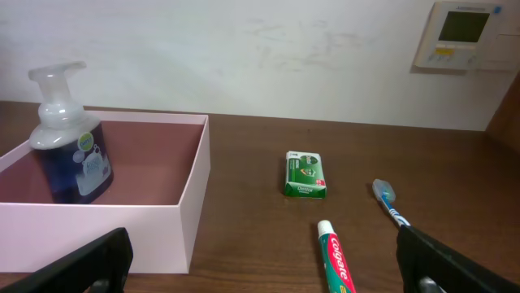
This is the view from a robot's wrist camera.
Q1. Give the 3D coordinates of the toothpaste tube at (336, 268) relative to the camera origin, in mm, with the axis convention x right, y down, z forward.
A1. (78, 121, 258)

